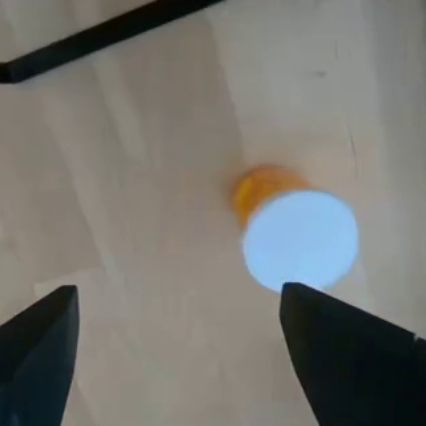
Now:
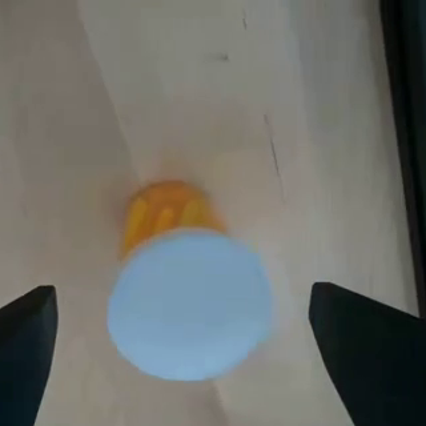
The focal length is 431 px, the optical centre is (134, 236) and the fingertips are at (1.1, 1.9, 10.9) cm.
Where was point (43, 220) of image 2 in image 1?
[172, 192]
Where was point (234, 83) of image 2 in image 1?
[327, 93]
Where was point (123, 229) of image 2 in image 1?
[231, 200]
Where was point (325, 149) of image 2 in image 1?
[394, 143]
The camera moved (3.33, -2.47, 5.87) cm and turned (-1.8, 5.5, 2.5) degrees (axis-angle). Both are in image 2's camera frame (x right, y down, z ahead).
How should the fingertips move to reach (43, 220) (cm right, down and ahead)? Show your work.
Match in image 1: (172, 192)
Lens distortion: small
With the camera's turn undone = (172, 192) rotated by (1.8, -5.5, -2.5) degrees = (128, 178)
Parallax in x = 128 - 43 = 85 px
Pixels from centre = 128 - 134 = -6 px
Depth = (focal length · move right - pixels from centre · move ahead) / parallax = (431 · 3.33 - (-6) · 5.87) / 85 = (1435.23 - (-35.22)) / 85 = 1470.45 / 85 = 17.3 cm
Right of the camera = (x - centre x) · depth / focal length = (43 - 134) · 17.3 / 431 = -3.7 cm
Down from the camera = (y - centre y) · depth / focal length = (220 - 236) · 17.3 / 431 = -0.6 cm
Offset = (right, down, depth) - fingertips = (-3.7, -0.6, 17.3) - (1.1, 1.9, 10.9) = (-4.8, -2.5, 6.4) cm
Would closing now pinch that exact spot? no
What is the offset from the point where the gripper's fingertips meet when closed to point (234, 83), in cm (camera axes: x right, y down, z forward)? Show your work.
Match in image 1: (327, 93)
Lens distortion: small
With the camera's turn undone = (327, 93) rotated by (1.8, -5.5, -2.5) degrees = (275, 76)
Parallax in x = 275 - 234 = 41 px
Pixels from centre = 275 - 134 = 141 px
Depth = (focal length · move right - pixels from centre · move ahead) / parallax = (431 · 3.33 - 141 · 5.87) / 41 = (1435.23 - 827.67) / 41 = 607.56 / 41 = 14.8 cm
Right of the camera = (x - centre x) · depth / focal length = (234 - 134) · 14.8 / 431 = 3.4 cm
Down from the camera = (y - centre y) · depth / focal length = (83 - 236) · 14.8 / 431 = -5.3 cm
Offset = (right, down, depth) - fingertips = (3.4, -5.3, 14.8) - (1.1, 1.9, 10.9) = (2.3, -7.2, 3.9) cm
Would closing now pinch that exact spot? no
